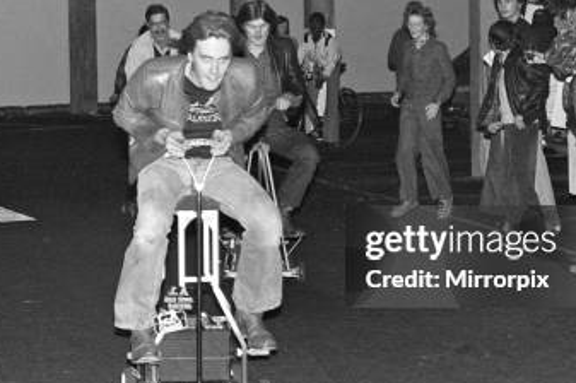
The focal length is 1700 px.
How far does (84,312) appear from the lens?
30.6 feet

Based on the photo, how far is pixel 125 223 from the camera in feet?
44.1

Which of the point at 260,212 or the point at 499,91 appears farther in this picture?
the point at 499,91

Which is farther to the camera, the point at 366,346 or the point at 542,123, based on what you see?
the point at 542,123

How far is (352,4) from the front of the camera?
108ft

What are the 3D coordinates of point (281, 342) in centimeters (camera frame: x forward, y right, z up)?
(846, -3, -75)

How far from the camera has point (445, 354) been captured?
8.10 m

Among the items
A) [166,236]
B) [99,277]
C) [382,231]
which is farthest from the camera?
[382,231]

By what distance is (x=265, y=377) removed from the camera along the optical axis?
300 inches

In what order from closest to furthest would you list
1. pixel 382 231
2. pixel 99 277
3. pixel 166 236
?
pixel 166 236
pixel 99 277
pixel 382 231

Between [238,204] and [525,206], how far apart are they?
4827 millimetres

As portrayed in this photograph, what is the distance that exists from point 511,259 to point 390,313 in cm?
217

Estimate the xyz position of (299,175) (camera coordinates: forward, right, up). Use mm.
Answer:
(11436, 81, 109)

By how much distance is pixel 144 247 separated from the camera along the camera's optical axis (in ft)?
23.3

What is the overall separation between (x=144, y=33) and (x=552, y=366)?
7055 millimetres

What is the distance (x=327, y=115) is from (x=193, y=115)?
14878 mm

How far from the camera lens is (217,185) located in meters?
7.31

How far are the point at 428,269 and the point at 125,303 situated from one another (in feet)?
13.2

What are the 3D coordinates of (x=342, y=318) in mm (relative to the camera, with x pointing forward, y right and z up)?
(9135, 293, -682)

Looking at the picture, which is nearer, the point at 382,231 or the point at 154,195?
the point at 154,195

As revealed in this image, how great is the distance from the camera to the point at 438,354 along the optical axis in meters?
8.10

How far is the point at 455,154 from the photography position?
800 inches

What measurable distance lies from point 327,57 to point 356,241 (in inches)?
375
